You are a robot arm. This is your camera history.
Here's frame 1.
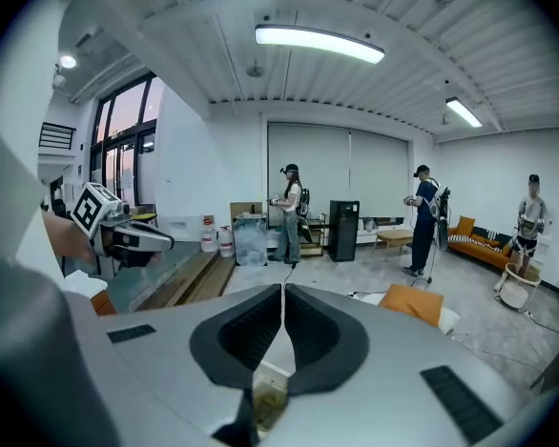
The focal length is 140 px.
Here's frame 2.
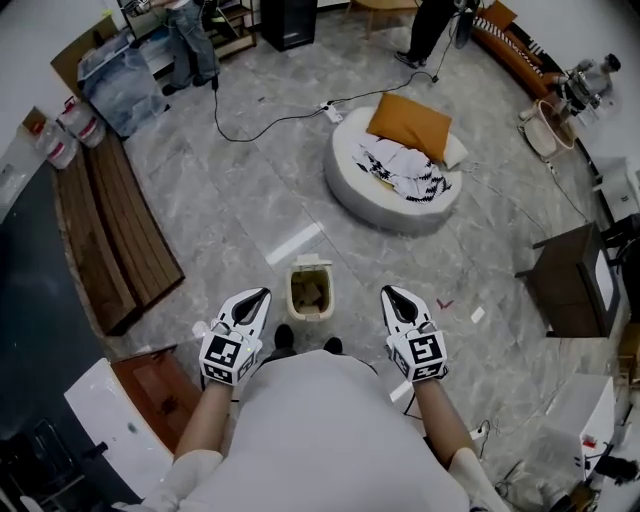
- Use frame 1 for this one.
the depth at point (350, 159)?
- 9.0 ft
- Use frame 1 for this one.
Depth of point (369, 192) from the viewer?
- 9.4 ft
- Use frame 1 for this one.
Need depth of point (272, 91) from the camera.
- 6.3 ft
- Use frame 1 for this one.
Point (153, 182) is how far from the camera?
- 9.0 ft
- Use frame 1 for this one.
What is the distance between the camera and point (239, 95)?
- 6.6 ft
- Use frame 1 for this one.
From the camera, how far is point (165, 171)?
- 8.1 ft
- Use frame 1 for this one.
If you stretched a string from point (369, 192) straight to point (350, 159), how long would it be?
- 2.8 ft
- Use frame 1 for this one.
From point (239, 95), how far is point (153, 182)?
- 9.0 ft
